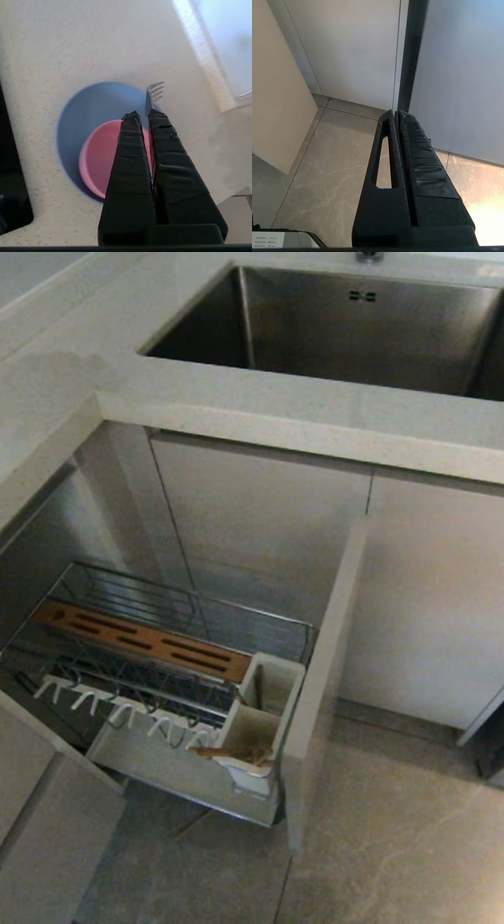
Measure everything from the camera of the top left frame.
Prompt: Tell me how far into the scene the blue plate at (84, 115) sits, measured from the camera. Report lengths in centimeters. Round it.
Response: I'd say 35 cm.

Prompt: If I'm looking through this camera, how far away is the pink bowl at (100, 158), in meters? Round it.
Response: Its depth is about 0.30 m.

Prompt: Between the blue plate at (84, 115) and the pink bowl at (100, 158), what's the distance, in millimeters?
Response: Approximately 83 mm.

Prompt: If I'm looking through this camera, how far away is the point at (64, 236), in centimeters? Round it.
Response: It's roughly 29 cm from the lens.

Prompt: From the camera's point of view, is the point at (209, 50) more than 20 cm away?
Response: Yes.

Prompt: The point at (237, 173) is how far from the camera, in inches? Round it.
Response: 19 in, roughly.

